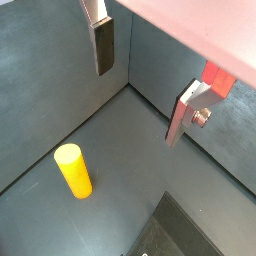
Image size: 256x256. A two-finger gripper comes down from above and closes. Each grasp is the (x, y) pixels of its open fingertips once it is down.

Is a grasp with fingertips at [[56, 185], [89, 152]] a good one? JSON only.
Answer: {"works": true}

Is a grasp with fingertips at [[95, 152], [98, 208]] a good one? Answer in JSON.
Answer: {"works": false, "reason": "slips"}

